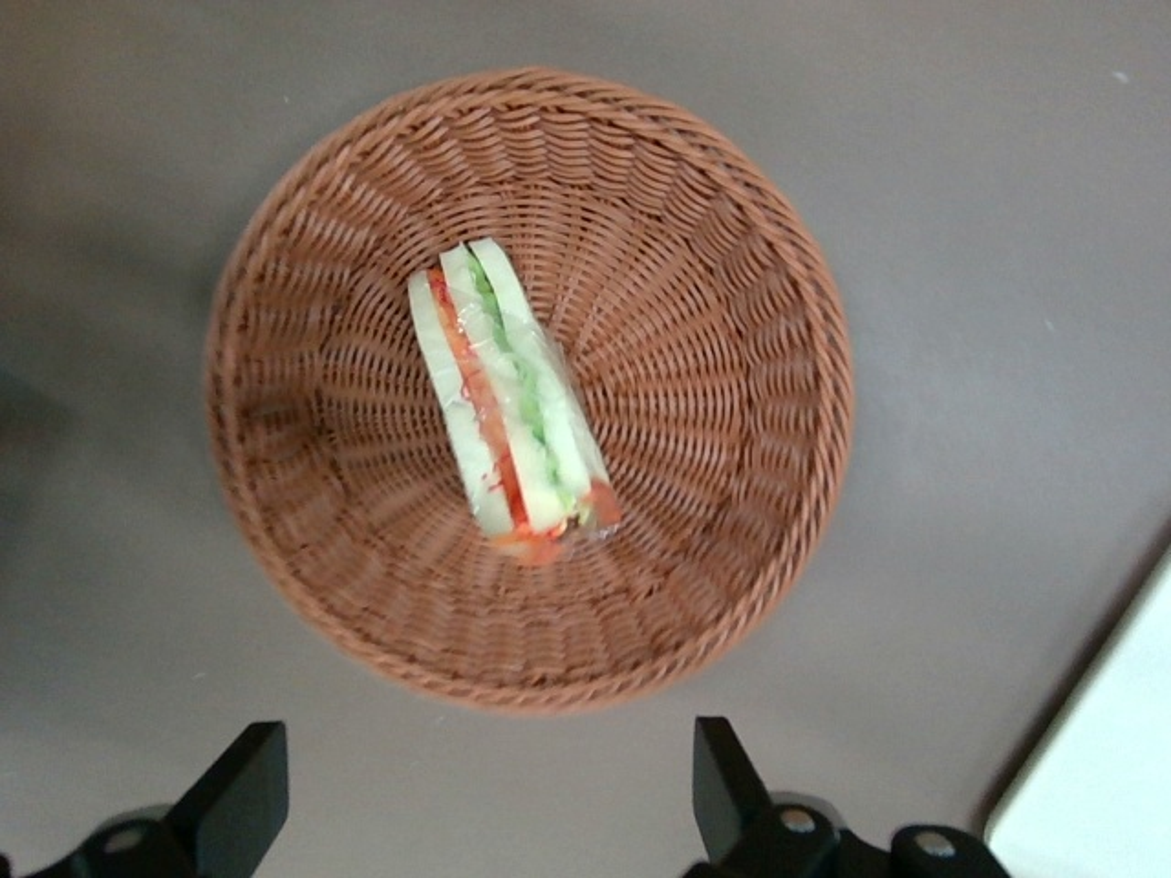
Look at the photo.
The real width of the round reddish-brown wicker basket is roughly 289 millimetres.
